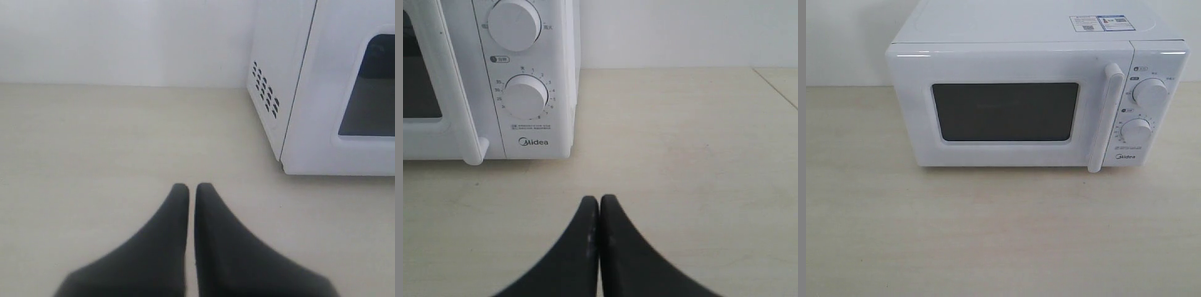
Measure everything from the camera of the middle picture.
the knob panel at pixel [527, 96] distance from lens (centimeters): 31.7
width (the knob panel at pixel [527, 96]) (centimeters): 4.5
